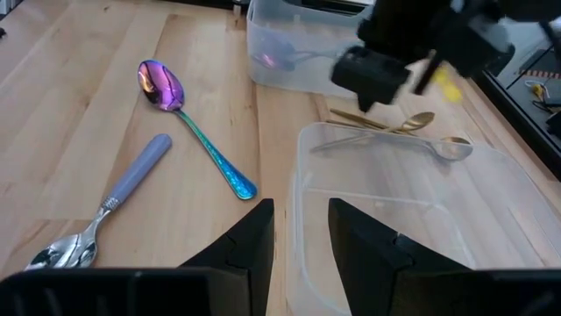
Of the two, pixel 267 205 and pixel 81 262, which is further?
pixel 81 262

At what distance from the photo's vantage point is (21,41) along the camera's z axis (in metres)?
0.351

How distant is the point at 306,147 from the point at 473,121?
0.277 metres

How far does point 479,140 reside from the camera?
388 mm

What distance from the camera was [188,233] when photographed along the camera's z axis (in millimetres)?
234

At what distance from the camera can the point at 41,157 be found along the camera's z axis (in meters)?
0.253

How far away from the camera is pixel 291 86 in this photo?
0.384 meters

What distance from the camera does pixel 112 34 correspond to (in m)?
0.393

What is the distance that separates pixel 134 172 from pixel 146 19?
0.984 feet

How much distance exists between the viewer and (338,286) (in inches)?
8.99

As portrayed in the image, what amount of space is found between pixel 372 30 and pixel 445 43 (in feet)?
0.201

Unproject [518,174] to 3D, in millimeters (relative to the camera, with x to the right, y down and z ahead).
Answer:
(305, 18, 357)

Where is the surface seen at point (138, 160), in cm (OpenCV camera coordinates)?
(-13.0, 0.0, 26.3)

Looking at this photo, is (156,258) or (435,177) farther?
(435,177)

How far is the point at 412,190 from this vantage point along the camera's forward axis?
1.015 feet

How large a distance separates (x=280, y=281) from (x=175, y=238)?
9.1cm

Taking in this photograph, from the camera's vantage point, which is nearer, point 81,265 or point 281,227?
point 81,265

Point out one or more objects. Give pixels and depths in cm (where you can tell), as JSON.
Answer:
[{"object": "lilac-handled silver spoon", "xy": [106, 211], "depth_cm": 22.9}, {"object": "clear container", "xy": [410, 209]}]
